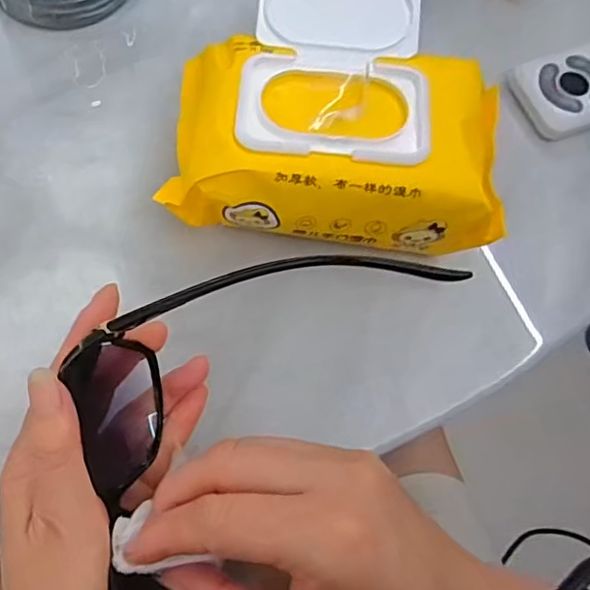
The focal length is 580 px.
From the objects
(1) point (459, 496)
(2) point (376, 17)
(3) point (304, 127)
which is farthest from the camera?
(1) point (459, 496)

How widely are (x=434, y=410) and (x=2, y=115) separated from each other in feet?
1.037

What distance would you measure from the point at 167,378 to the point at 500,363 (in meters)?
0.194

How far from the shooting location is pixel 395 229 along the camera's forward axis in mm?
326

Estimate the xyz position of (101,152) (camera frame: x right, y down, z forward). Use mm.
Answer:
(-123, -89, 350)

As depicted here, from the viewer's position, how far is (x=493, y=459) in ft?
5.151

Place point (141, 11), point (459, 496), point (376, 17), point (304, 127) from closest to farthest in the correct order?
1. point (304, 127)
2. point (376, 17)
3. point (141, 11)
4. point (459, 496)

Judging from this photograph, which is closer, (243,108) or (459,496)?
(243,108)

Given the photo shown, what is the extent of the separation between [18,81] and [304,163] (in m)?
0.204

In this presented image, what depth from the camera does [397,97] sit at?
320 millimetres

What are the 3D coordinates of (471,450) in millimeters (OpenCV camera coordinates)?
(436, 411, 1596)

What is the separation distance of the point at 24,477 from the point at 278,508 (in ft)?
0.327

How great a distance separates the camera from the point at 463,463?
159.5cm

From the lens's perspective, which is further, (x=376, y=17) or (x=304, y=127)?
(x=376, y=17)

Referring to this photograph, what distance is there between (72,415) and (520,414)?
145.5cm

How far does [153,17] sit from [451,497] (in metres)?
0.493

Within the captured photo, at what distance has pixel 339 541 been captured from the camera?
180mm

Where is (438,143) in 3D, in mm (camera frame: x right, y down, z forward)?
(66, -74, 313)

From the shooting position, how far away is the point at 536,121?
1.340 ft

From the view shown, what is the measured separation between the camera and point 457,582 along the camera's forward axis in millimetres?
208

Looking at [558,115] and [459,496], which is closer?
[558,115]

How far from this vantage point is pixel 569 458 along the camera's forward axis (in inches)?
57.97

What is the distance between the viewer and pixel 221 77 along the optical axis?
31.7 cm
